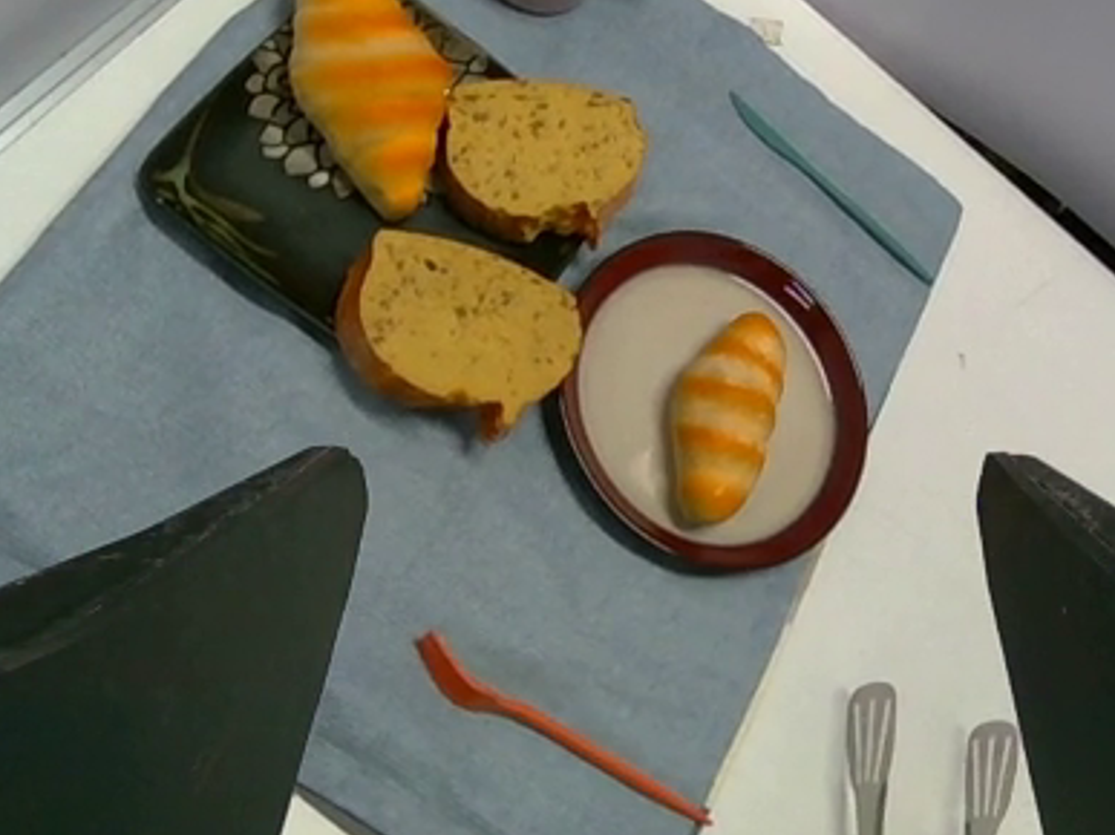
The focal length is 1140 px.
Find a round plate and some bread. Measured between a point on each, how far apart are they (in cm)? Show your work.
Round plate: pixel (675, 286), depth ≈ 67.5 cm
Bread: pixel (450, 323), depth ≈ 55.6 cm
Offset across the image ≈ 11.0 cm
Depth offset = 67.5 - 55.6 = 11.9 cm
Distance = √(offset across the image² + depth offset²) = √(11.0² + 11.9²) = 16.2 cm
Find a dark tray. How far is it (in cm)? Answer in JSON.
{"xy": [246, 179], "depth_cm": 56.4}
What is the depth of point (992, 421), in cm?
77.7
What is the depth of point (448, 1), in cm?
66.8
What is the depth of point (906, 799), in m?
0.646
